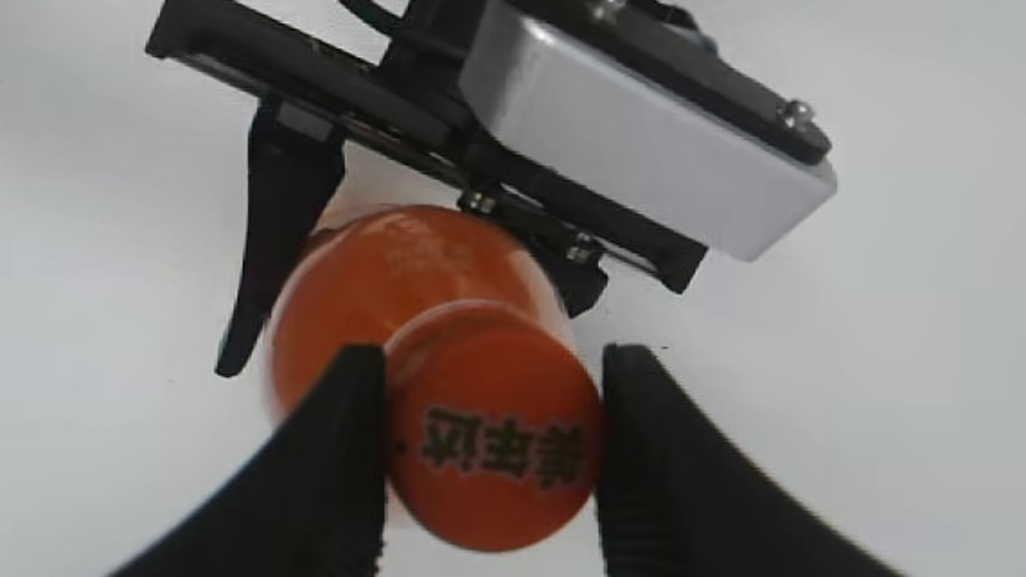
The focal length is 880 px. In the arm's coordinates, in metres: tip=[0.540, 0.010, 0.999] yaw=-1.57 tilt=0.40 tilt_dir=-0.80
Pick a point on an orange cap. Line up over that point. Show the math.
Orange cap: pixel (498, 450)
Where the gripper would land: (497, 413)
Offset right in the picture: about -0.004 m
Offset up in the picture: about 0.000 m
Picture right, in the arm's axes = (cos(yaw), sin(yaw)) = (cos(-1.57), sin(-1.57)) = (0.001, -1.000)
Picture up, in the arm's axes = (-sin(yaw), cos(yaw)) = (1.000, 0.001)
Move = offset right * picture right + offset up * picture up = -0.004 * (0.001, -1.000) + 0.000 * (1.000, 0.001) = (0.000, 0.004) m
New position = tip + move = (0.540, 0.010) + (0.000, 0.004) = (0.540, 0.014) m
Distance to move = sqrt(0.000^2 + 0.004^2) = 0.004 m
Already lined up (within 0.02 m)? 0.004 < 0.02, so yes
